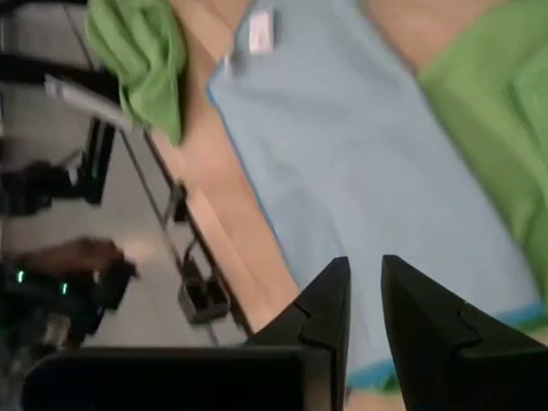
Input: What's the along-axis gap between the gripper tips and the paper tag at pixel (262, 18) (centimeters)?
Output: 30.1
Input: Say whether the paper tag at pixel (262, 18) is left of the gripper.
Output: Yes
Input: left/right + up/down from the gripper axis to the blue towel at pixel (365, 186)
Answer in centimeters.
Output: right 1.7 / down 2.8
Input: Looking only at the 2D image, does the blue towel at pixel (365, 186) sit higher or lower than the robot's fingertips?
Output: Higher
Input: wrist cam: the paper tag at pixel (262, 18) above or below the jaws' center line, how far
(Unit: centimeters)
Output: up 10.3
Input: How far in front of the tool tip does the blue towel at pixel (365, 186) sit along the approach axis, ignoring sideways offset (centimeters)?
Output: 17.6
